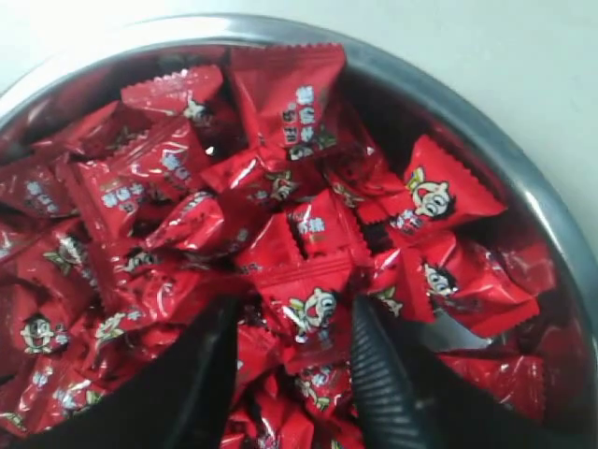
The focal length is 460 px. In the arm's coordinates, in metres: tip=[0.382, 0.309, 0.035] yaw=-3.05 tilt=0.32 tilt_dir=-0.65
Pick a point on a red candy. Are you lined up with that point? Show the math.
Red candy: at (514, 379)
Going straight down, the gripper lands at: (307, 306)
Error right in the picture ≈ 0.062 m
Error up in the picture ≈ -0.024 m
Picture right, in the arm's axes = (cos(yaw), sin(yaw)) = (cos(-3.05), sin(-3.05)) = (-0.996, -0.091)
Picture up, in the arm's axes = (-sin(yaw), cos(yaw)) = (0.091, -0.996)
Move = error right * picture right + error up * picture up = 0.062 * (-0.996, -0.091) + (-0.024) * (0.091, -0.996) = (-0.064, 0.018) m
Target = tip + move = (0.382, 0.309) + (-0.064, 0.018) = (0.318, 0.327) m
Distance to move = sqrt((-0.064)^2 + 0.018^2) = 0.066 m
Lined up (within 0.02 m)? 0.066 >= 0.02, so no
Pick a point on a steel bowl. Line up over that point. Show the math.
Steel bowl: at (399, 100)
Going straight down, the gripper lands at: (307, 306)
Error right in the picture ≈ 0.024 m
Error up in the picture ≈ 0.059 m
Picture right, in the arm's axes = (cos(yaw), sin(yaw)) = (cos(-3.05), sin(-3.05)) = (-0.996, -0.091)
Picture up, in the arm's axes = (-sin(yaw), cos(yaw)) = (0.091, -0.996)
Move = error right * picture right + error up * picture up = 0.024 * (-0.996, -0.091) + 0.059 * (0.091, -0.996) = (-0.019, -0.061) m
Target = tip + move = (0.382, 0.309) + (-0.019, -0.061) = (0.363, 0.248) m
Distance to move = sqrt((-0.019)^2 + (-0.061)^2) = 0.064 m
Lined up before moving (within 0.02 m)? 0.064 >= 0.02, so no
